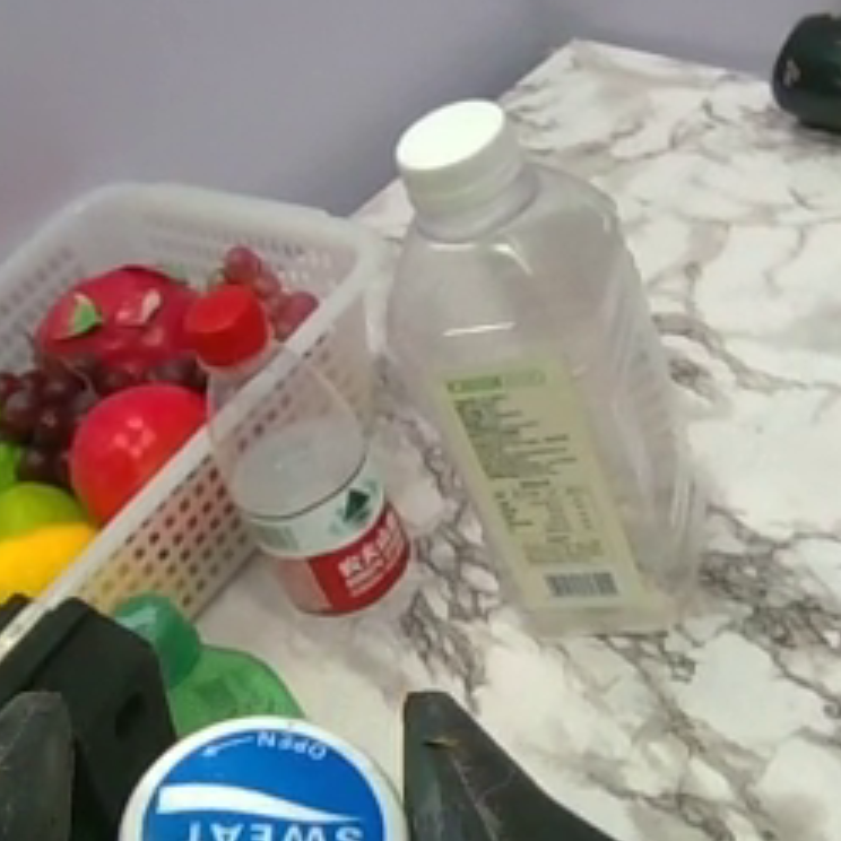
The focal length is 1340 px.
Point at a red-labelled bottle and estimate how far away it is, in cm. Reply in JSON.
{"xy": [289, 442], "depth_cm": 55.1}
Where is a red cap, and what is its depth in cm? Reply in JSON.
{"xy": [228, 330], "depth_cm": 51.9}
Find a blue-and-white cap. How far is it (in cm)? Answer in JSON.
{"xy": [259, 832], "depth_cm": 12.9}
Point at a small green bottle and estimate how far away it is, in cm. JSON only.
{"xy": [215, 679], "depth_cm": 46.3}
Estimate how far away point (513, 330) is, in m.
0.452
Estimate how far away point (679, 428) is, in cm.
52.9
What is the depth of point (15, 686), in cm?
20.1
